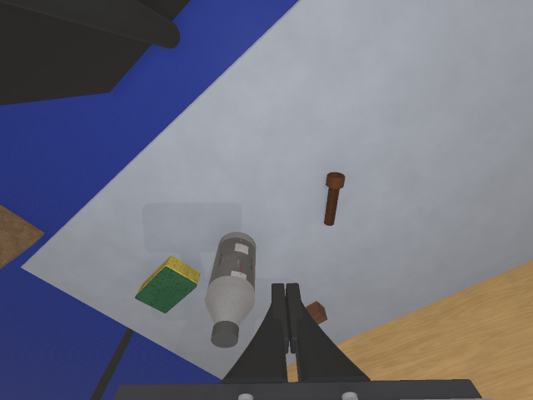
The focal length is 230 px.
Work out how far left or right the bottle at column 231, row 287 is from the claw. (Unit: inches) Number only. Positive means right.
-2
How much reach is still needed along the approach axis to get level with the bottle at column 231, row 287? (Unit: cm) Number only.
11
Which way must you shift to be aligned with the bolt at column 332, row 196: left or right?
right
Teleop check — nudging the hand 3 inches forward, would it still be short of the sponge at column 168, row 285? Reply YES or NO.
YES.
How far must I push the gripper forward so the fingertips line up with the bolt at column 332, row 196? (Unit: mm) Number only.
205
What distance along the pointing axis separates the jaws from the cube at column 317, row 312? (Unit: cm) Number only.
19
